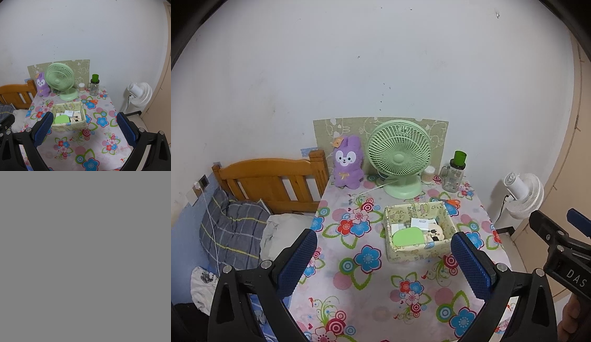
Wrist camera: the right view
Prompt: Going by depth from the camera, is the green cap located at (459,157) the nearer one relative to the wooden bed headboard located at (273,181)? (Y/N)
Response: Y

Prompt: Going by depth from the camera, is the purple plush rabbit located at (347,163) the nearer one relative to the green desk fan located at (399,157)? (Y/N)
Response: N

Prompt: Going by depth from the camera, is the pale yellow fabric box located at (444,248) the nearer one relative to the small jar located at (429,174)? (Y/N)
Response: Y

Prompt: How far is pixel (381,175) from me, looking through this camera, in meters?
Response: 0.712

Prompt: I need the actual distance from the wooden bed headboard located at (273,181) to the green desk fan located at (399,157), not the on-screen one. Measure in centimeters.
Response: 73.1

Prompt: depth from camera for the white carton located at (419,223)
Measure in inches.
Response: 18.8

